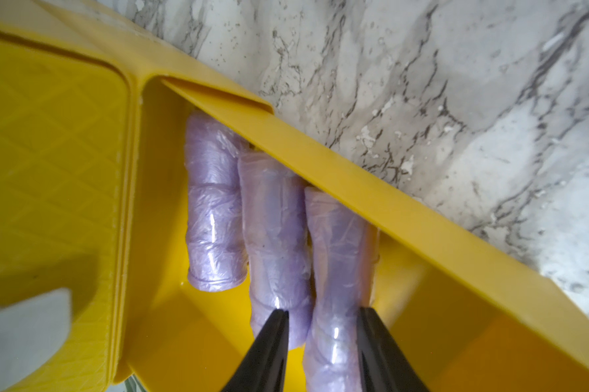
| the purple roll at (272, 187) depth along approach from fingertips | 1.2 in |
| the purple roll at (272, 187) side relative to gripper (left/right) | left |
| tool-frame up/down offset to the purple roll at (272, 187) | 1.8 in up |
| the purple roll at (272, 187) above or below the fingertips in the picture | above |
